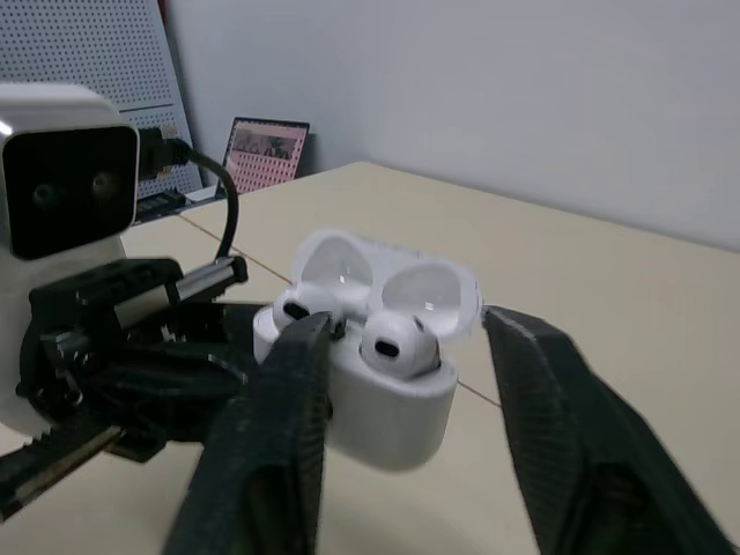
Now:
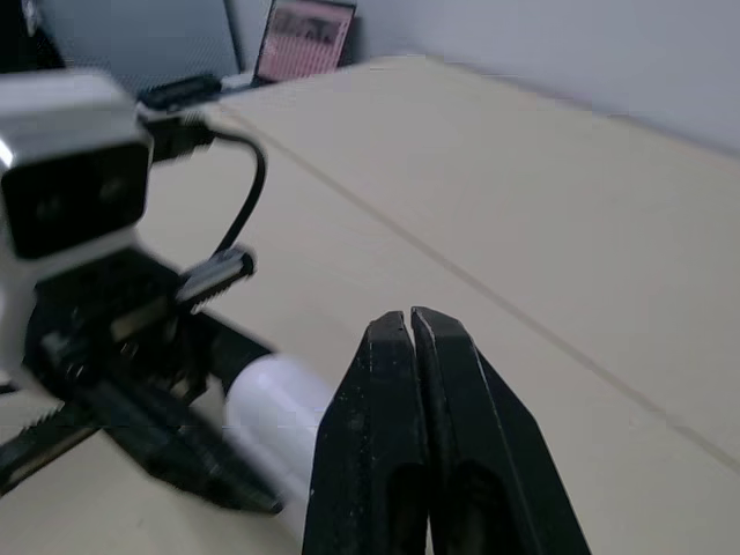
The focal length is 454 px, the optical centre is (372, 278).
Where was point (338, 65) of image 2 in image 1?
[295, 176]
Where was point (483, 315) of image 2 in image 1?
hidden
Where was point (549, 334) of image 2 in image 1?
hidden
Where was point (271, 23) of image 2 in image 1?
[232, 143]
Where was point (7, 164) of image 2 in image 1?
moved
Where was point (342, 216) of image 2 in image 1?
hidden
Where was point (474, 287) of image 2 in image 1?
hidden
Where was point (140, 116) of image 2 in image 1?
moved
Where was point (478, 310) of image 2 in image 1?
hidden
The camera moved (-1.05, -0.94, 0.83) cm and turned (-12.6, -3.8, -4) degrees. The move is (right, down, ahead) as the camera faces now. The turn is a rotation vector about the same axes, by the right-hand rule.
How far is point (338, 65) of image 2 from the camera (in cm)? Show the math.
In image 1: (295, 176)
Lens distortion: small
Corrected for the turn = (295, 176) rotated by (12.6, 3.8, 4) degrees = (332, 61)
Disparity in x = 332 - 338 = -6 px, too small to triangulate
Depth by eye ≈ 87.4 cm
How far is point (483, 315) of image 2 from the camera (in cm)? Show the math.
In image 1: hidden, so can't triangulate
Depth by eye ≈ 31.8 cm
